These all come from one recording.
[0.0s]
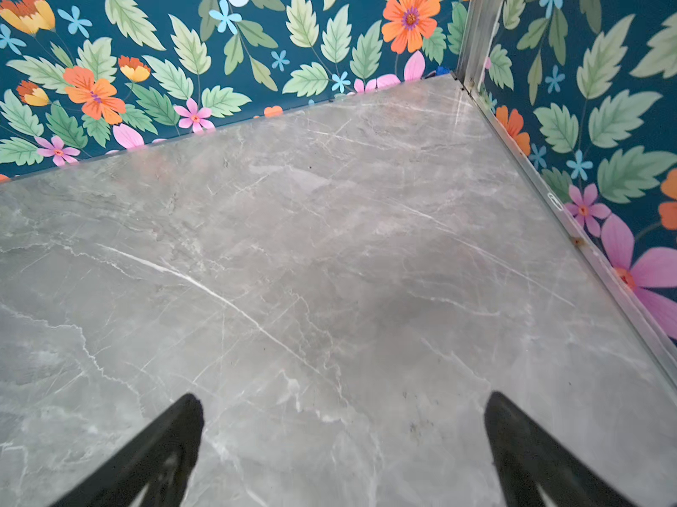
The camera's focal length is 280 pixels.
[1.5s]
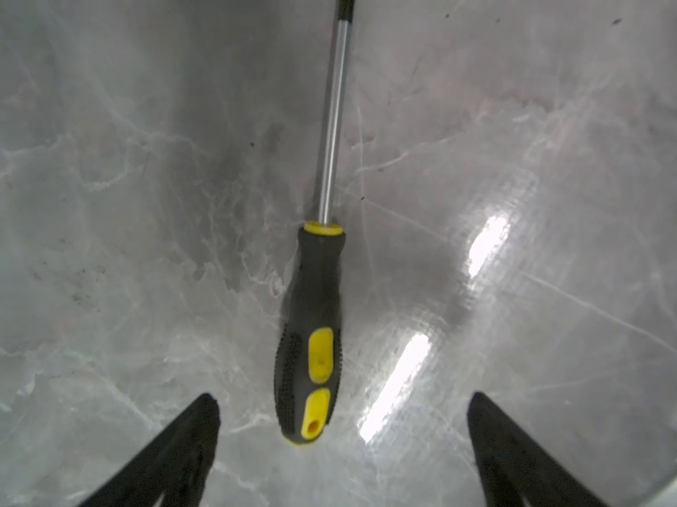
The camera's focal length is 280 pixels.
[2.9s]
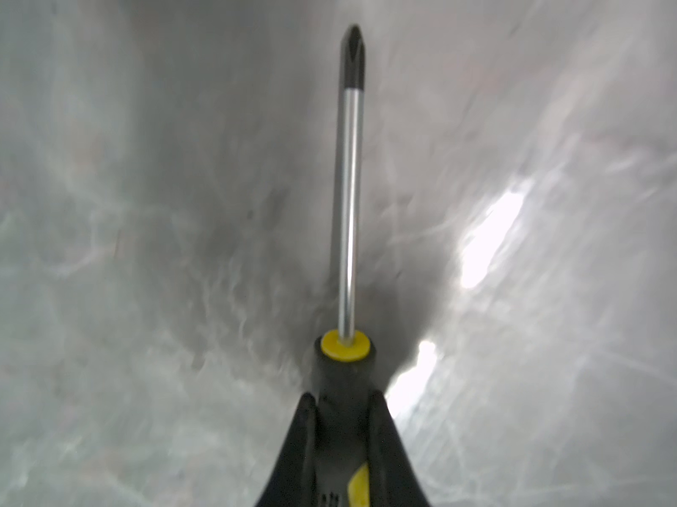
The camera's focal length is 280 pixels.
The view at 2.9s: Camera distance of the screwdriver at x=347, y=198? ~2.9 inches
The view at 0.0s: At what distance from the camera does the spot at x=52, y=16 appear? ~13.6 inches
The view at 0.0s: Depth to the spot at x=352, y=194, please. ~13.9 inches
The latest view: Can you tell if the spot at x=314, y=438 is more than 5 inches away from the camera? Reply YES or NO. NO
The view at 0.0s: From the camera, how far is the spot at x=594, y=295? ~10.1 inches
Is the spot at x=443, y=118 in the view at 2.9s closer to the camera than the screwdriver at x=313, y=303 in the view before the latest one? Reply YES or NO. YES
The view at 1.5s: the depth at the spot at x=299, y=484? ~5.8 inches
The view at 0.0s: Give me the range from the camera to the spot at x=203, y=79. ~16.3 inches
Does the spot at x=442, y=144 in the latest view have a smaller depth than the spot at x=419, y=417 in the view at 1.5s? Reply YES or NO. YES
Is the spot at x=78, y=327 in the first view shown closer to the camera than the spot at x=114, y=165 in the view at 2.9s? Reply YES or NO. NO
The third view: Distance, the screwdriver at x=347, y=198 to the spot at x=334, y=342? ~1.5 inches
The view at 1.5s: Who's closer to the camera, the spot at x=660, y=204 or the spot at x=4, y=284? the spot at x=660, y=204
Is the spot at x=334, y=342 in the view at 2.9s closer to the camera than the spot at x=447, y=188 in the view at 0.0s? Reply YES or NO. YES
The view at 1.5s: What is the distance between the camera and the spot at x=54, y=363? ~5.9 inches
